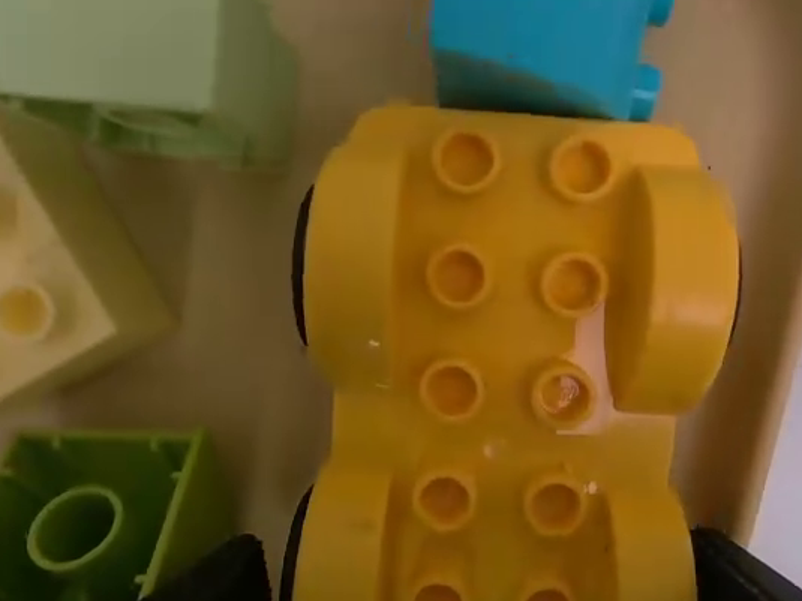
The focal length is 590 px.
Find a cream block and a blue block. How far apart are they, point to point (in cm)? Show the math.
Cream block: pixel (71, 273), depth ≈ 8.4 cm
Blue block: pixel (532, 48), depth ≈ 7.5 cm
Gap in the image plane ≈ 7.2 cm
Depth gap = 8.4 − 7.5 = 0.9 cm
Total distance = √(gap in the image plane² + depth gap²) = √(7.2² + 0.9²) = 7.3 cm
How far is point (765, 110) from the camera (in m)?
0.10
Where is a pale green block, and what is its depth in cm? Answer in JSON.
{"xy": [99, 48], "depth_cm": 7.2}
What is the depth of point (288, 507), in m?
0.11
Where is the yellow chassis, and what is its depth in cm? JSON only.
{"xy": [504, 378], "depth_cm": 7.7}
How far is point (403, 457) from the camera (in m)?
0.08
